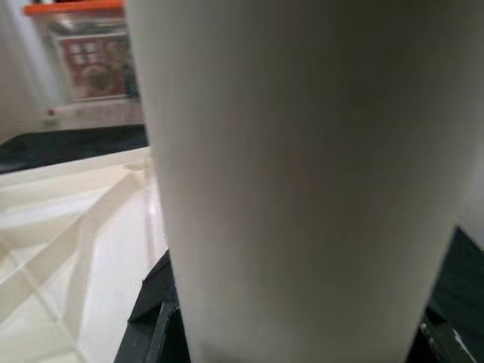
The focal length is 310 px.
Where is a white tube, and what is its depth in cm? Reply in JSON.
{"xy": [302, 181], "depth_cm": 4.4}
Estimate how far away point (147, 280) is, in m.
0.08
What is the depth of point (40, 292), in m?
0.28
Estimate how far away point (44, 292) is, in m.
0.28
